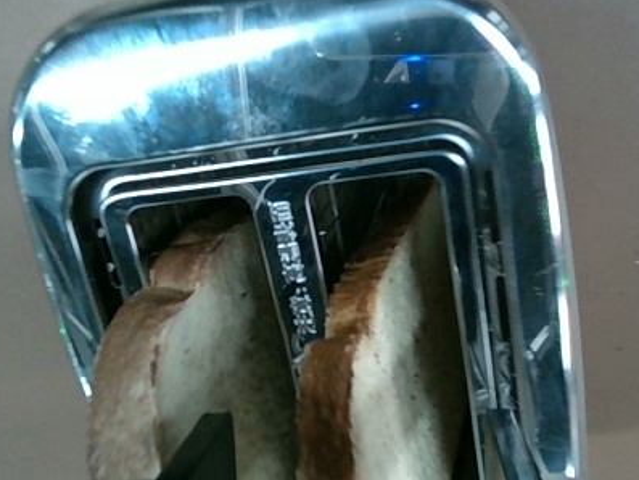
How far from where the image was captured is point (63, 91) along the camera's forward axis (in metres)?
0.17

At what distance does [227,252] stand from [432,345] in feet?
0.22

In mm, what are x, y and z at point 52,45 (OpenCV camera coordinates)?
(-69, -51, 168)

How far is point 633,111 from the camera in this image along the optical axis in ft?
1.02

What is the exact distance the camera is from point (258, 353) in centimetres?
19.4

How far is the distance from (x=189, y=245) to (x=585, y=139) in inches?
9.17

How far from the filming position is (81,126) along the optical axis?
0.17 m

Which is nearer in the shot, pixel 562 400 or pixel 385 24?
pixel 385 24

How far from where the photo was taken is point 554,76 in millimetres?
313

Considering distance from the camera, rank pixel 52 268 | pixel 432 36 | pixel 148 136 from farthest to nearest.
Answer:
pixel 52 268, pixel 148 136, pixel 432 36

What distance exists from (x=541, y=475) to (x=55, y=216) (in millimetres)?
160

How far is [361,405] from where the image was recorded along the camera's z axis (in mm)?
158

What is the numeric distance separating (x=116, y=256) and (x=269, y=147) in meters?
0.06

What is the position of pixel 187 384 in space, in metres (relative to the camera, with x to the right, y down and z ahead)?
(-0.034, 0.037, 0.169)

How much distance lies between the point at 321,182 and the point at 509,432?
7.7 cm

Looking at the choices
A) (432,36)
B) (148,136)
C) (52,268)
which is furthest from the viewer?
(52,268)

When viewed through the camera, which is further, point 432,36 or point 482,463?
point 482,463

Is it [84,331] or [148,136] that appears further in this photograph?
[84,331]

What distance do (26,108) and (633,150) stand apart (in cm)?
28.7

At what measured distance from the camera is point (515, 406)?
182 millimetres

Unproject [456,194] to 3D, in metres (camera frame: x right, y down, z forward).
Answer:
(0.036, -0.012, 0.161)

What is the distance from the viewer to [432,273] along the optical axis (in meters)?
0.19

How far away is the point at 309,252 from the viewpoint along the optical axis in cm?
17.5
